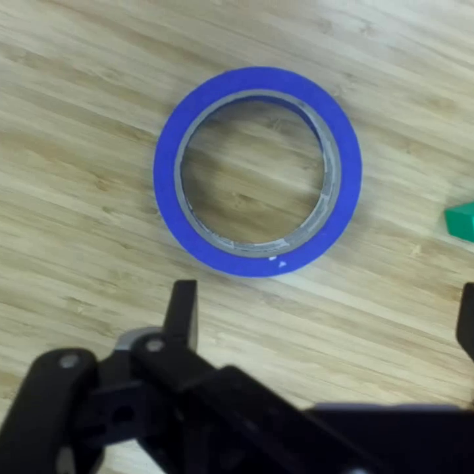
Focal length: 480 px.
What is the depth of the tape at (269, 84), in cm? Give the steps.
Physical size ≈ 10.1 cm
Opposite edges: (257, 67), (257, 276)
Size in pixels = 276 - 67 = 209 px
Depth = focal length · physical size / size in pixels = 480 · 10.1 / 209 = 23.2 cm
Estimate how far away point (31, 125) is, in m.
0.245
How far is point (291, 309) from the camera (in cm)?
27.3
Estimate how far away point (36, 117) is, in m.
0.245
